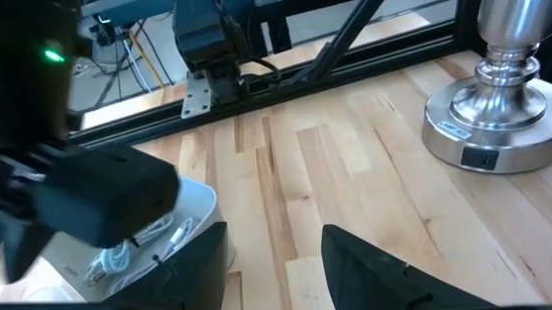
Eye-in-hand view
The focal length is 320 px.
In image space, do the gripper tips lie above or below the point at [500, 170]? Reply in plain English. The gripper tips appear below the point at [500, 170] in the image.
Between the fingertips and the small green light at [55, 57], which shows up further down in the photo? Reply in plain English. In the photo, the fingertips appear further down.
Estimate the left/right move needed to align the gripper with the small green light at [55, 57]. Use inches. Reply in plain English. Laterally, the small green light at [55, 57] lies away from the gripper tips by 3.9 in left.
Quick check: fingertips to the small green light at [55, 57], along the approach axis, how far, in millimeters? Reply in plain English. Counting only the direction the gripper points, the small green light at [55, 57] is ahead of the jaw tips by 60 mm.
